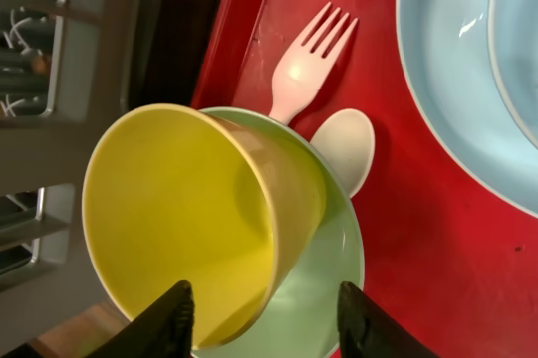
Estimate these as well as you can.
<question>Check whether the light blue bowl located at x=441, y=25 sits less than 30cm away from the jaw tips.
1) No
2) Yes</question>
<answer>2) Yes</answer>
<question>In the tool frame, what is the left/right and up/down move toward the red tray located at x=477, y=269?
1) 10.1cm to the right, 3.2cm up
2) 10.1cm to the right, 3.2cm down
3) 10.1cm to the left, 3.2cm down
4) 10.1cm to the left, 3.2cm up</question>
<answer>2) 10.1cm to the right, 3.2cm down</answer>
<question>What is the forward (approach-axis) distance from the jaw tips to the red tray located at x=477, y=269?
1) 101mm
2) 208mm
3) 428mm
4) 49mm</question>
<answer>4) 49mm</answer>
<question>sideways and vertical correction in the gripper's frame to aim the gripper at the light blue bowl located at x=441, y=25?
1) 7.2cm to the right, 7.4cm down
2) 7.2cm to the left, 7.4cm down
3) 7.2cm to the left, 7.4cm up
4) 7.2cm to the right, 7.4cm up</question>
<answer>4) 7.2cm to the right, 7.4cm up</answer>
